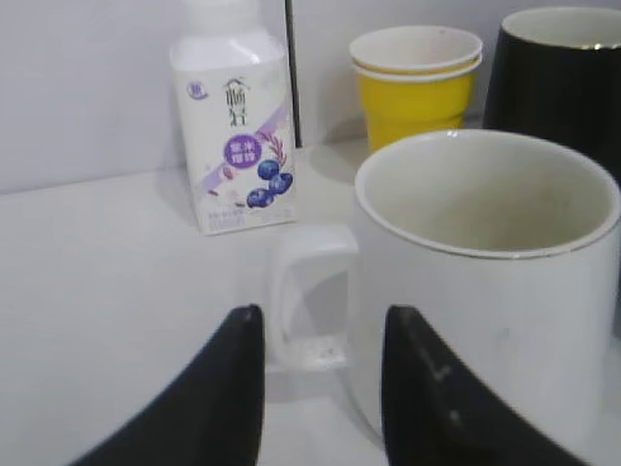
So how far away from us is the white cup near [496, 269] in this picture?
[A] 9.8 cm [B] 16.9 cm
B
Depth to pixel [112, 357], please.
[A] 5.8 cm [B] 12.3 cm [C] 56.4 cm [D] 26.4 cm
D
What's the range from the camera to pixel [6, 236]?
[A] 34.8 cm [B] 10.1 cm [C] 18.8 cm [D] 5.5 cm
A
Depth of pixel [0, 232] from the viewer?
[A] 35.2 cm [B] 116.5 cm [C] 64.1 cm [D] 19.4 cm
A
